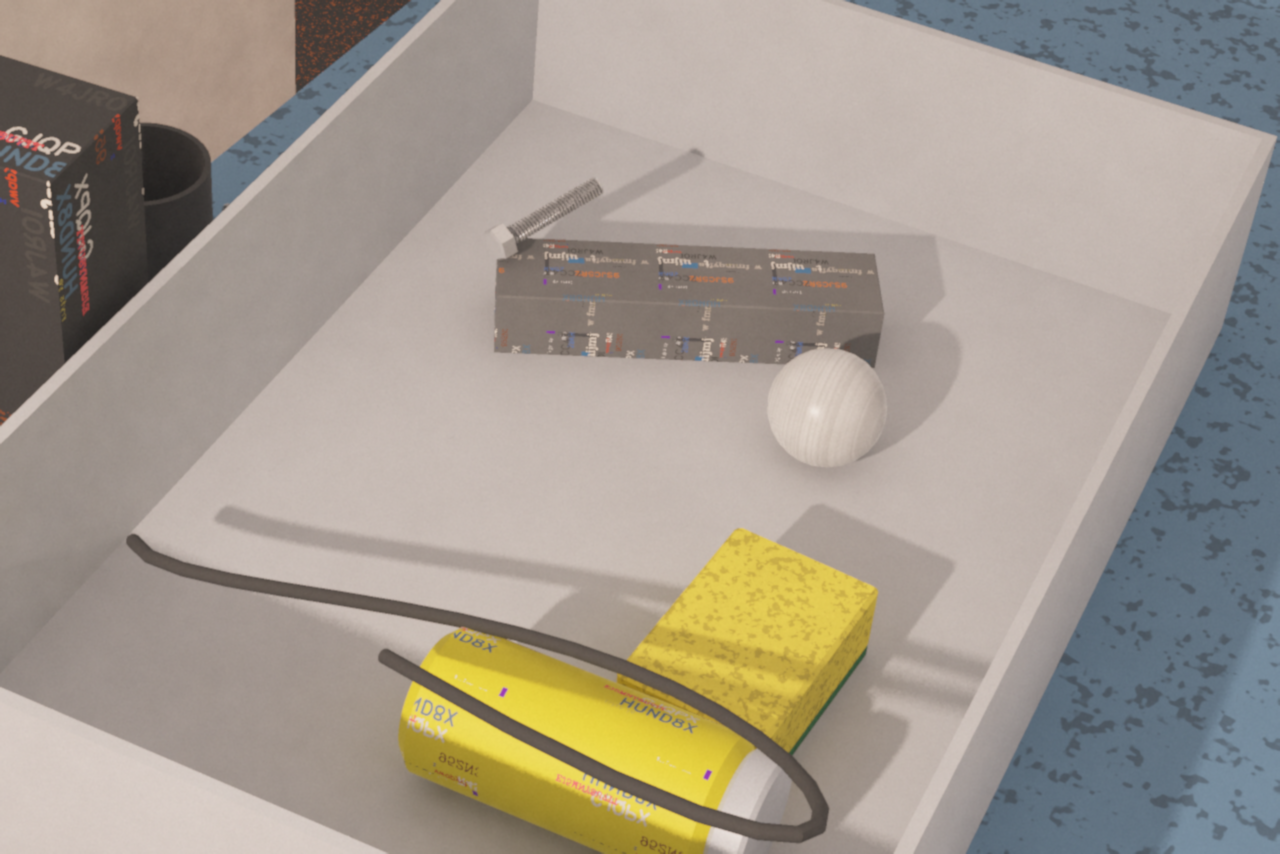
what depth is the ball located at (827, 407) at
A rough figure will do. Use a full sentence.
=> From where the picture was taken, the ball located at (827, 407) is about 1.21 meters away.
Depth of the bolt located at (540, 218) from the viewer? A rough figure will do. Use a full sentence.
=> The depth of the bolt located at (540, 218) is 1.29 meters.
What depth does the camera see the jar located at (594, 730) at? A rough figure will do. Use a full sentence.
=> The camera sees the jar located at (594, 730) at a depth of 1.03 meters.
Camera-to-point at (206, 505) range? A rough figure will do. Use a full sentence.
=> The range from the camera to the point at (206, 505) is 1.19 meters.
Relative to the point at (212, 687), how far back does the point at (314, 66) sit? A rough figure will do. Use a full sentence.
=> Taking the point at (212, 687) as the reference, the point at (314, 66) is farther away by 1.77 meters.
I'd like the distance from the camera to the point at (784, 849). A rough figure will do. Use a full sentence.
=> Measured from the camera, the point at (784, 849) is 1.07 meters away.
Quick one: depth of the point at (31, 132)? A rough figure will do. Use a full sentence.
=> The scene depth at the point at (31, 132) is 1.06 meters.
